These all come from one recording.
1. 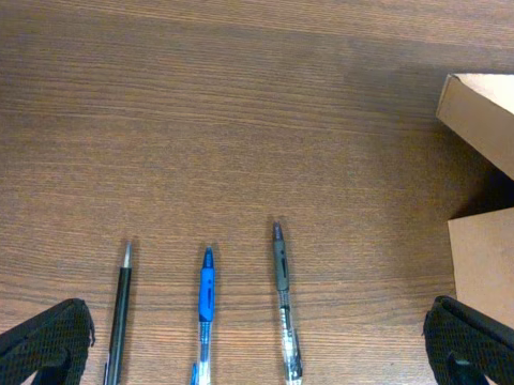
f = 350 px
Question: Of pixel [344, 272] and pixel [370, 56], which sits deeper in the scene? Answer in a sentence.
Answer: Pixel [370, 56] is the more distant one.

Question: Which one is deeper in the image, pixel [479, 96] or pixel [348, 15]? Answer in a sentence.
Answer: The more distant is pixel [348, 15].

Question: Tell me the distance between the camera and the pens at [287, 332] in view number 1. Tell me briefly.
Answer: About 27.8 centimetres.

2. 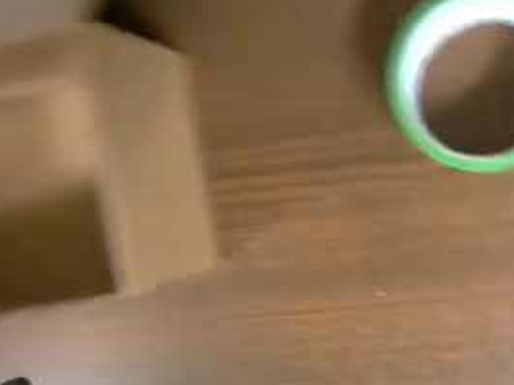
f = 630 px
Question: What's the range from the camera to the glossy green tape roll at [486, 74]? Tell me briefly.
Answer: 34.0 centimetres from the camera.

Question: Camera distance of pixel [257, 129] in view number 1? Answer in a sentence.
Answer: Its depth is about 31.7 centimetres.

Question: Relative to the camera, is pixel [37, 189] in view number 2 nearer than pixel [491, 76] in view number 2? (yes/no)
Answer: No.

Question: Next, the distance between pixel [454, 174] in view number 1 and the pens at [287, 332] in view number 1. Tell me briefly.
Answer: Roughly 21.1 centimetres.

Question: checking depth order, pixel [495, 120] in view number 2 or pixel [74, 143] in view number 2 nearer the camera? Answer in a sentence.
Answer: That's pixel [495, 120] in view number 2.

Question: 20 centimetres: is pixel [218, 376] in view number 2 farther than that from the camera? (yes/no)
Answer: Yes.

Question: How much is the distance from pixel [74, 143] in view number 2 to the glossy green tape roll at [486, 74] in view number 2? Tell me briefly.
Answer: Looks like 27.3 centimetres.

